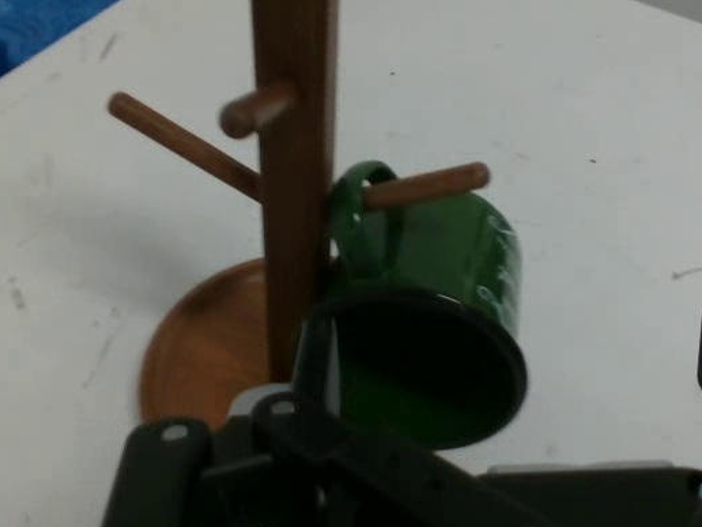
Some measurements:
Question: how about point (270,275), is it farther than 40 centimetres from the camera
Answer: No

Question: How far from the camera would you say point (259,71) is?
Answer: Roughly 24.5 centimetres.

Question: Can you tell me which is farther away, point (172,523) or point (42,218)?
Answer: I'd go with point (42,218).

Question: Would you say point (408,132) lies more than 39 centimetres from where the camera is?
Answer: Yes

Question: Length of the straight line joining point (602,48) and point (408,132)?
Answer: They're about 17.9 centimetres apart.

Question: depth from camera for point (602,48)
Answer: I'd estimate 60.0 centimetres.

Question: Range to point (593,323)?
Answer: Estimated at 44.4 centimetres.

